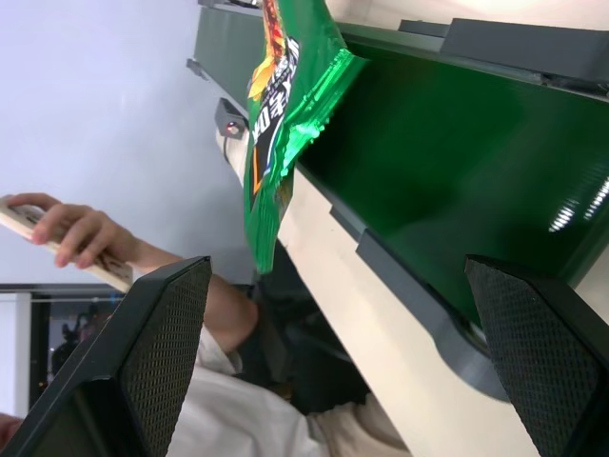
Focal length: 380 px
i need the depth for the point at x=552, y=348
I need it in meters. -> Roughly 0.066 m
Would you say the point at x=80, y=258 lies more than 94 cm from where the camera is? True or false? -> False
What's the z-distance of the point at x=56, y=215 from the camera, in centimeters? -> Roughly 43.8 cm
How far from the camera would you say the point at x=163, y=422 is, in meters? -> Roughly 0.069 m
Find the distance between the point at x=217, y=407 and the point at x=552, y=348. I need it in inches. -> Roughly 23.2 in
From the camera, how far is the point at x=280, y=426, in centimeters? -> Roughly 60.2 cm
